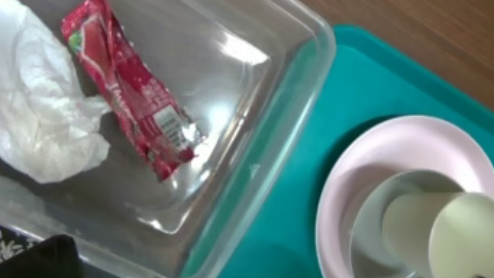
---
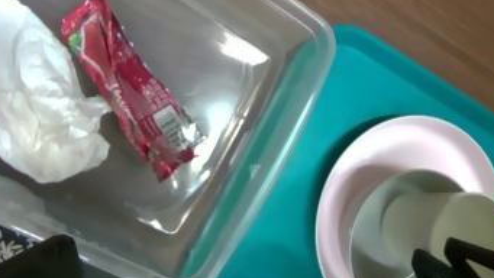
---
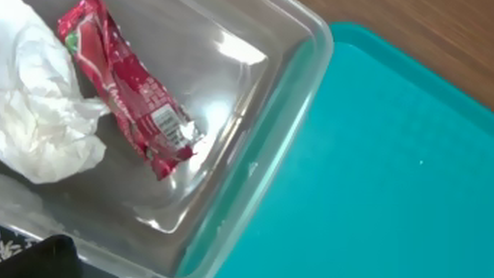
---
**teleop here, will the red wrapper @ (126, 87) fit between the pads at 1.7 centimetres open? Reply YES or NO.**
NO.

